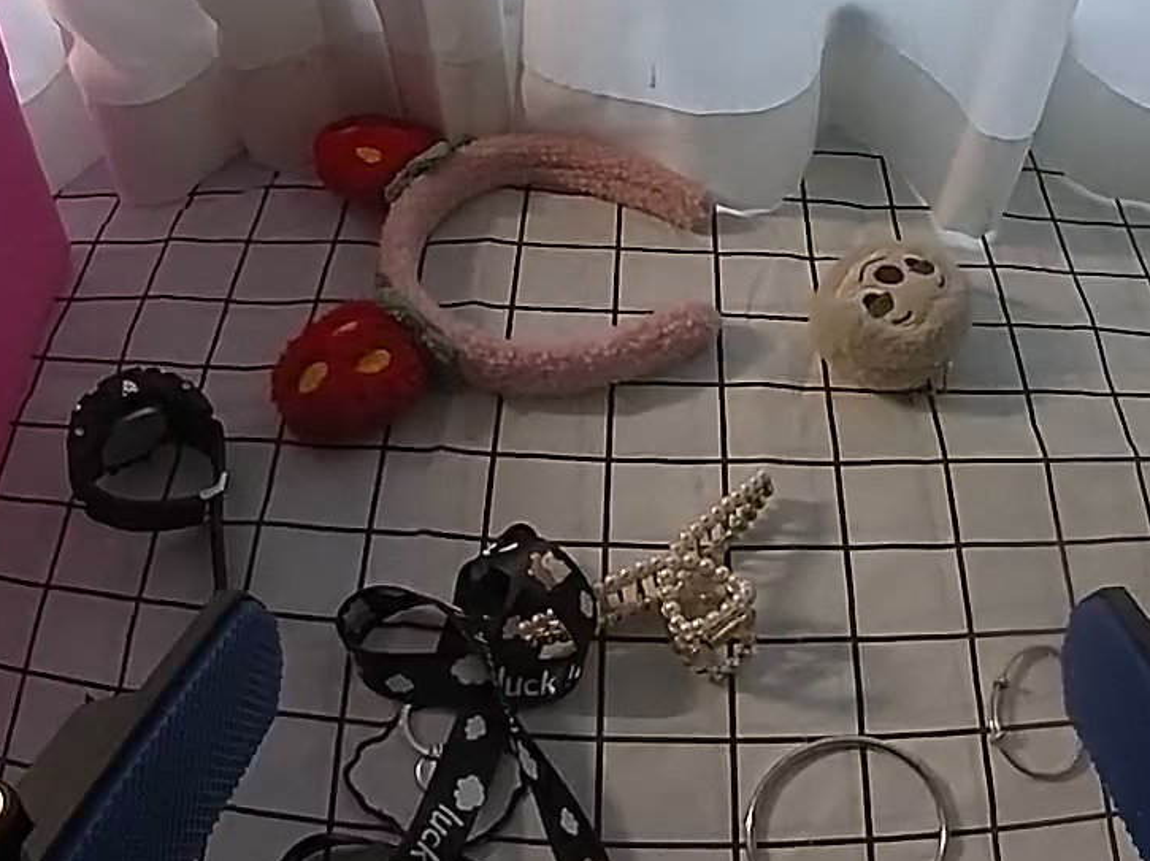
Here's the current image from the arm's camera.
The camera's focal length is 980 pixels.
Question: Moving the beige plush face clip horizontally to reach the black printed lanyard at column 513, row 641: right or left? Format: JSON
Answer: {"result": "left"}

Question: Given a maximum jaw aperture of 5 centimeters, is the beige plush face clip too wide to be grasped between the jaws? Format: JSON
Answer: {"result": true}

Question: The black printed lanyard stays where it is. Does the beige plush face clip need to move up or down in the image to get there? Format: JSON
Answer: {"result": "down"}

